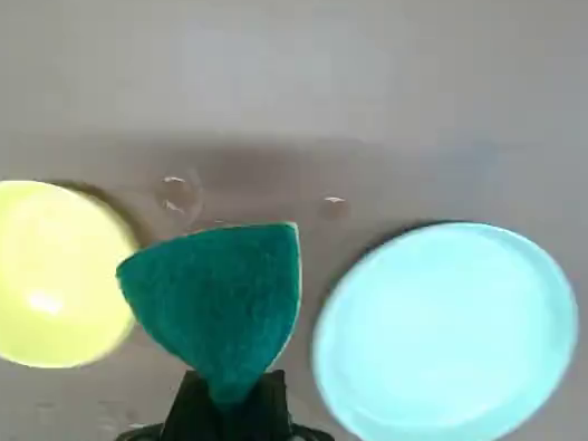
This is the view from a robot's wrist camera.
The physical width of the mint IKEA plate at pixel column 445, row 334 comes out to 18.5 centimetres.
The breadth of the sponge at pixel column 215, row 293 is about 4.6 centimetres.
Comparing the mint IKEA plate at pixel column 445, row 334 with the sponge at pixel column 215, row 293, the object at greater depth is the mint IKEA plate.
